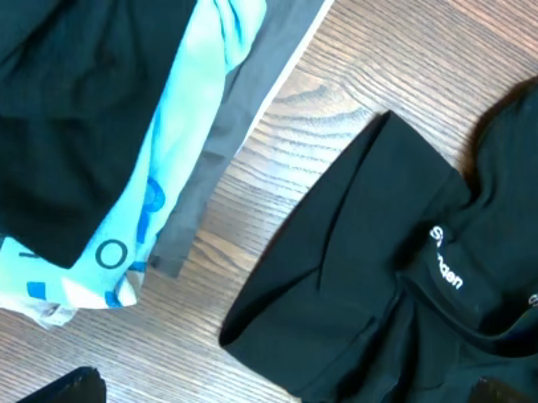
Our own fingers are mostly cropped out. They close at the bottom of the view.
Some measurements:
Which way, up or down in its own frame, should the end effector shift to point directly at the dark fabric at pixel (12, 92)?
up
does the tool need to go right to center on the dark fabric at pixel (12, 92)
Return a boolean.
false
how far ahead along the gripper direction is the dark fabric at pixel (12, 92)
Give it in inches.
4 in
